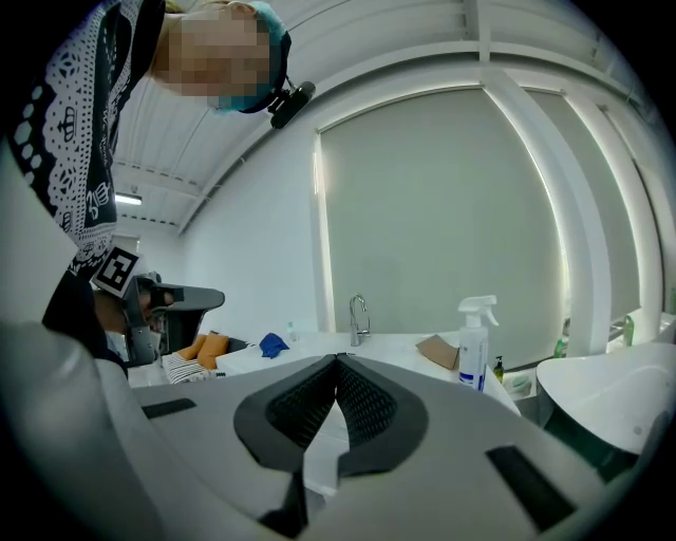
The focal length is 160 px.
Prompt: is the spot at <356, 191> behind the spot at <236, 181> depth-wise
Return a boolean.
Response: False

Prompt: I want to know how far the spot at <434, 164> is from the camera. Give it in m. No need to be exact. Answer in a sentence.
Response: The spot at <434, 164> sits 0.78 meters from the camera.

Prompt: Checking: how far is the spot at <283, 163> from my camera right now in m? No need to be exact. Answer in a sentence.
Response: From the lens, the spot at <283, 163> is about 1.18 meters away.

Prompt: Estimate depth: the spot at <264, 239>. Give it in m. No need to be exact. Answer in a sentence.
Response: Measured from the camera, the spot at <264, 239> is 1.20 meters away.

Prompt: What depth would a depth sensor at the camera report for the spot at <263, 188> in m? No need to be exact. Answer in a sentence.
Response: The scene depth at the spot at <263, 188> is 1.28 meters.

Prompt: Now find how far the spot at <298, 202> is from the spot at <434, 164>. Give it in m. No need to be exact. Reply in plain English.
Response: Straight-line distance, the spot at <434, 164> to the spot at <298, 202>: 0.95 meters.

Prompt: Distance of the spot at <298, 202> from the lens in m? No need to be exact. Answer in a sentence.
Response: The depth of the spot at <298, 202> is 1.05 meters.

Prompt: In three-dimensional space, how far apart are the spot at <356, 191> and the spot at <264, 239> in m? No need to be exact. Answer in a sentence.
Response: The spot at <356, 191> and the spot at <264, 239> sit about 0.80 meters from each other.

